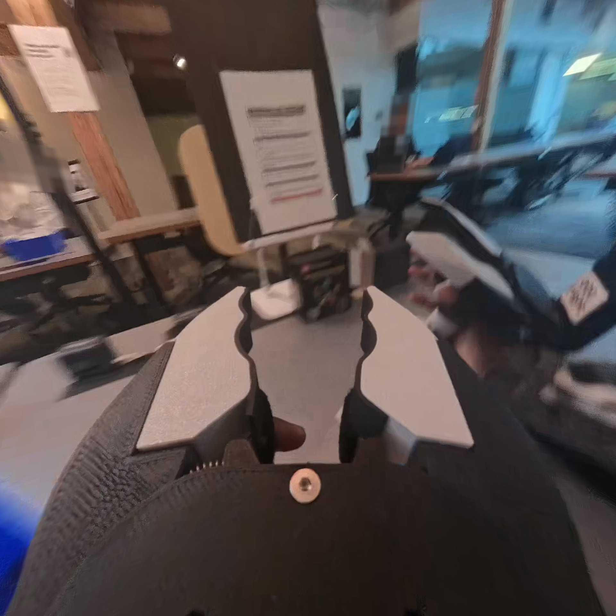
closer to viewer point x=558, y=252 vs the grey bench near x=300, y=360 - The grey bench near x=300, y=360
dist the grey bench near x=300, y=360 to point x=468, y=108 - 5.94 meters
measured depth of point x=468, y=108 - 4.40 meters
point x=484, y=80 depth from viewpoint - 3.58 meters
less depth (point x=328, y=113 vs point x=87, y=156) - Point x=328, y=113
